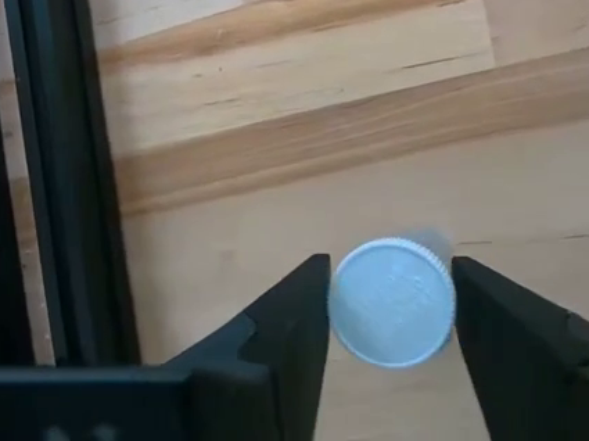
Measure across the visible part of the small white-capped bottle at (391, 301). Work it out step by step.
Real size ≈ 2.8 cm
Opposite edges: (385, 235), (398, 368)
Apparent size = √((398 − 385)² + (368 − 235)²) = 134 px
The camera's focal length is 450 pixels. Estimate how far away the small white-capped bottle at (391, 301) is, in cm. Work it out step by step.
Depth = focal length × real size / apparent size = 450 × 2.8 / 134 = 9.4 cm
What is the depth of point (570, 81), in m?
0.139
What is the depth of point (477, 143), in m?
0.146
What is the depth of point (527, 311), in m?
0.074
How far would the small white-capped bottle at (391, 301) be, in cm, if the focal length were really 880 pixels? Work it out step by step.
Depth = focal length × real size / apparent size = 880 × 2.8 / 134 = 18.4 cm
